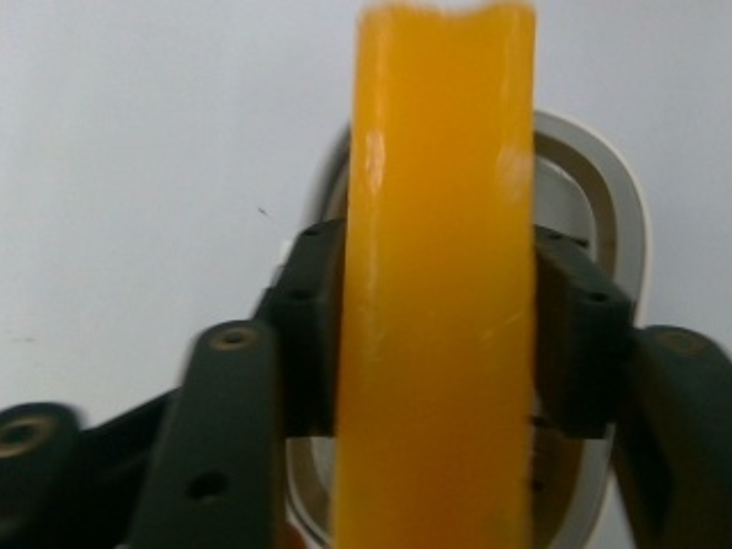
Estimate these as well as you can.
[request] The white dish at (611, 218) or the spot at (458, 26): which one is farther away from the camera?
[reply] the white dish at (611, 218)
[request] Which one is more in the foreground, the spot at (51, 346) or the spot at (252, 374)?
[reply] the spot at (252, 374)
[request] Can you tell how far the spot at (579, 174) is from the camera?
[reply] about 167 mm
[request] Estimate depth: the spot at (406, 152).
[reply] about 80 mm
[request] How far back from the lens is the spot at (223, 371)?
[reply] about 69 mm
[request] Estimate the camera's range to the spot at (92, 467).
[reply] about 62 mm
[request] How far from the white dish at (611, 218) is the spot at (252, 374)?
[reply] about 142 mm
